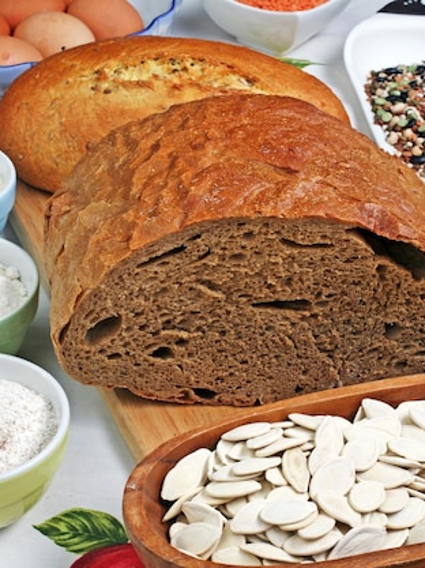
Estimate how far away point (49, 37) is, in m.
1.110
